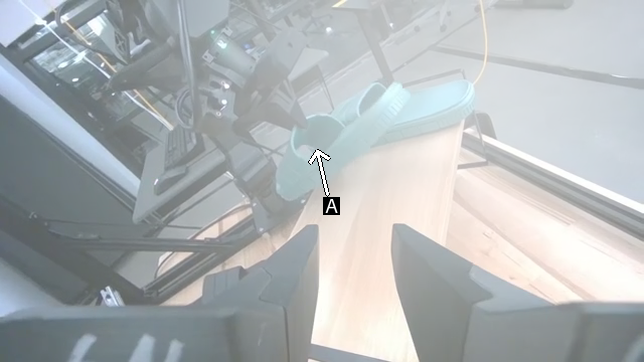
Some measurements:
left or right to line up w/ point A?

left

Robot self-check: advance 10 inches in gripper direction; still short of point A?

yes

